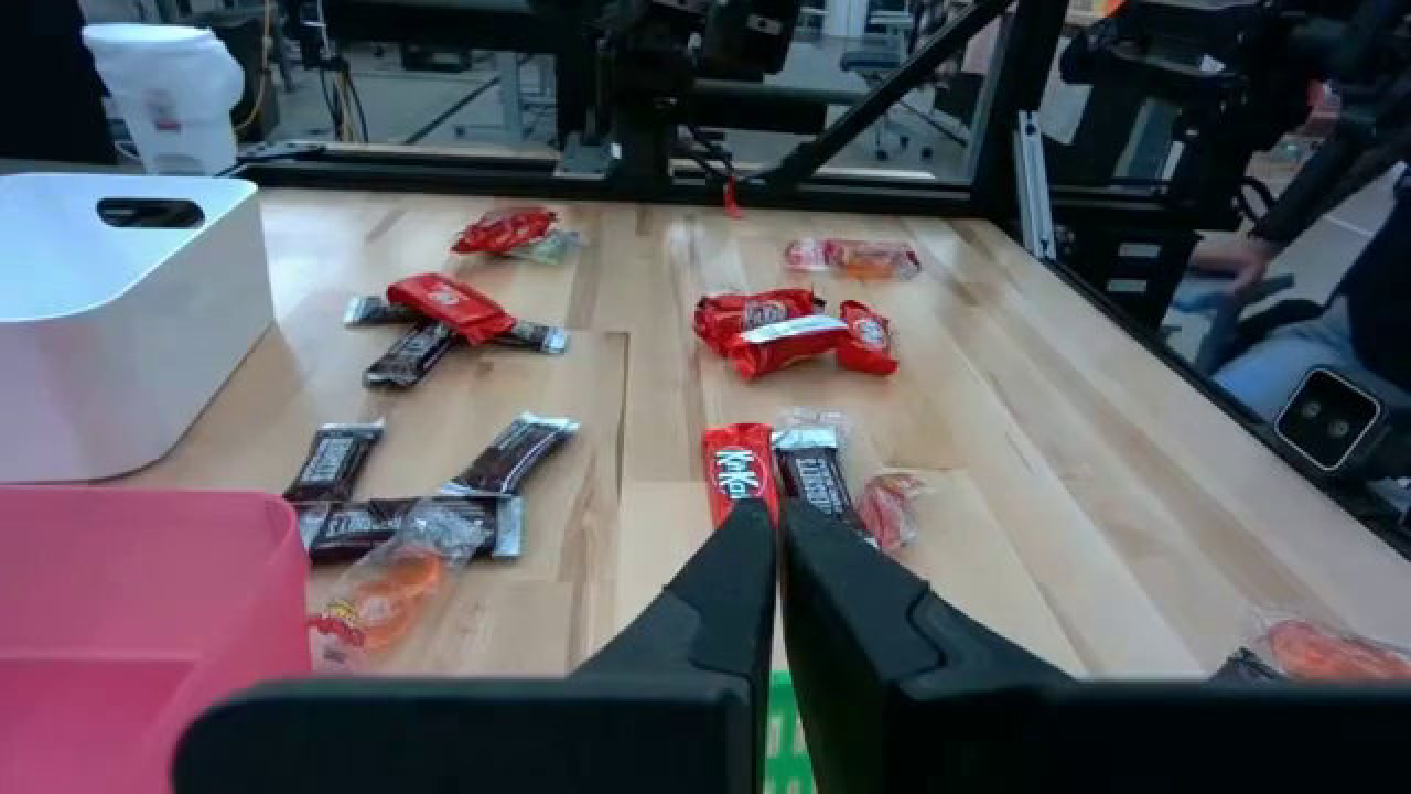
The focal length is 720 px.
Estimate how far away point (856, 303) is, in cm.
49.6
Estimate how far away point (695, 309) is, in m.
0.500
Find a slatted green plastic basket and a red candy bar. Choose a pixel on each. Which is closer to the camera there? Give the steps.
Slatted green plastic basket: at (785, 750), depth ≈ 22.5 cm
Red candy bar: at (737, 453), depth ≈ 33.7 cm
Compare the depths: 22.5 < 33.7
Answer: slatted green plastic basket
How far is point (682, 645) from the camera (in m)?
0.063
